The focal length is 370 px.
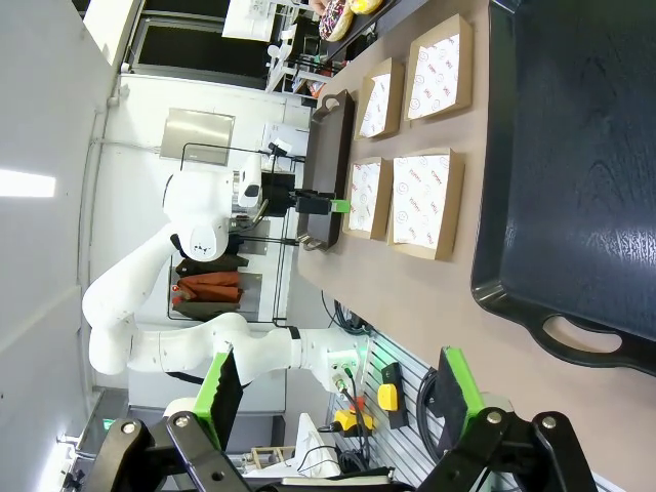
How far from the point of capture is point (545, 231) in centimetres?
32.0

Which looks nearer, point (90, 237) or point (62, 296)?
point (62, 296)

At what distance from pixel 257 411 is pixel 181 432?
16.257 feet

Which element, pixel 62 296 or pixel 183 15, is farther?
pixel 183 15

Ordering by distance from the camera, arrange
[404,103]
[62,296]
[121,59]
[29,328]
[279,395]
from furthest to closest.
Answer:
[279,395], [121,59], [62,296], [29,328], [404,103]

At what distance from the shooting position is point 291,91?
11.829 ft

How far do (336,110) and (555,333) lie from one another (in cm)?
79.9

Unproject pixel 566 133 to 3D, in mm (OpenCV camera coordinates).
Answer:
(229, -117, 294)

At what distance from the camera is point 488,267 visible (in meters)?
0.379

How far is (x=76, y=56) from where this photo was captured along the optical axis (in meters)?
2.322

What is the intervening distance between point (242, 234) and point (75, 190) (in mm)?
1977

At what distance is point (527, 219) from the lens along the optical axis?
343 millimetres

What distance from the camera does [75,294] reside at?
127.50 inches

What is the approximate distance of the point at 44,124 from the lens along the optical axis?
83.28 inches

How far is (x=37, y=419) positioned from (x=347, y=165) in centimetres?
315.4

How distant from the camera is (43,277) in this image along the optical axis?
8.097ft

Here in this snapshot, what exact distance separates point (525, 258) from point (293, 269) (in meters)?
4.194

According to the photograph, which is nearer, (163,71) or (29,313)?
(29,313)

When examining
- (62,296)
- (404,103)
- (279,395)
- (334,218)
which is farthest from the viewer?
(279,395)

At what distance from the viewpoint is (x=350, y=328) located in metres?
1.010

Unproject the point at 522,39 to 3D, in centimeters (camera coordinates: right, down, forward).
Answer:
(22.5, -25.1, 33.9)

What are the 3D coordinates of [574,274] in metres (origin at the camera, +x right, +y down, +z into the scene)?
(0.222, 0.017, 0.285)

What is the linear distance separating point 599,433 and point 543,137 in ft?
0.944
